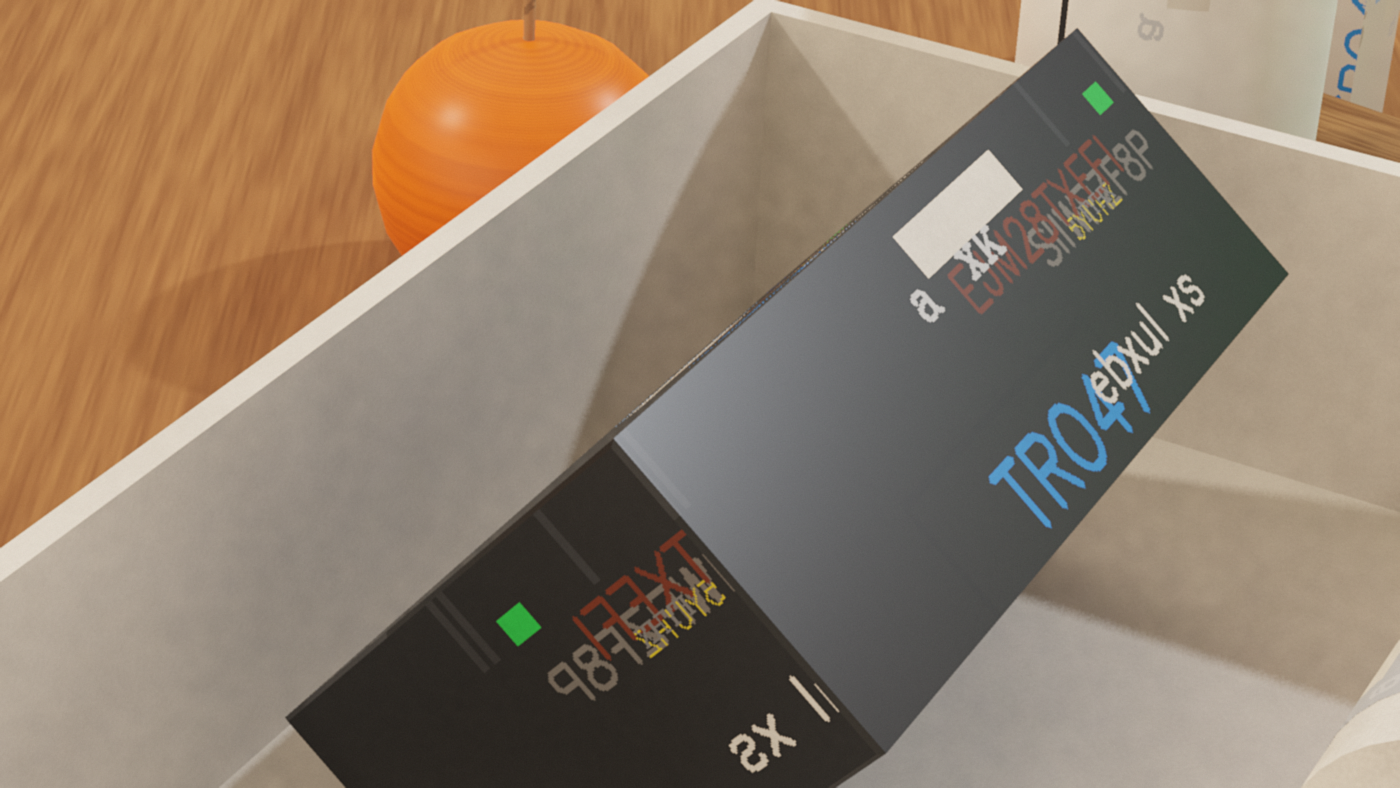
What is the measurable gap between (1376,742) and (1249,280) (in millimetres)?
168

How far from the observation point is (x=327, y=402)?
1.824 ft

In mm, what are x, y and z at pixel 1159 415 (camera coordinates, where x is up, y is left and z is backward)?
(-4, -76, -542)

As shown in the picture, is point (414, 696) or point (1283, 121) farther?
point (1283, 121)

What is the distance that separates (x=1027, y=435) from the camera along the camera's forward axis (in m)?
0.52

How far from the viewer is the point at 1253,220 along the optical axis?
0.64 metres

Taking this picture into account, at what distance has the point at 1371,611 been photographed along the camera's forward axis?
62.4 centimetres

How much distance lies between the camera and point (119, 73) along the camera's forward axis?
31.83 inches

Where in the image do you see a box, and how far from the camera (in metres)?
(829, 477), 0.483 metres

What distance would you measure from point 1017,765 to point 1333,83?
0.27 m

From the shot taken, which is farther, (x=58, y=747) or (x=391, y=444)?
(x=391, y=444)

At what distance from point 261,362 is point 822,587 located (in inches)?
4.76

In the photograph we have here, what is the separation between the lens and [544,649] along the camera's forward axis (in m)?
0.48

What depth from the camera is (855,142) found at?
2.229ft

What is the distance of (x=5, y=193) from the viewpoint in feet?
2.46

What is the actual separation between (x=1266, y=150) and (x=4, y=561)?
269mm

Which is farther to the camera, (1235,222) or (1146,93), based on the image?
(1146,93)

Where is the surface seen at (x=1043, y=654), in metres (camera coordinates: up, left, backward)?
(-0.048, -0.064, -0.606)
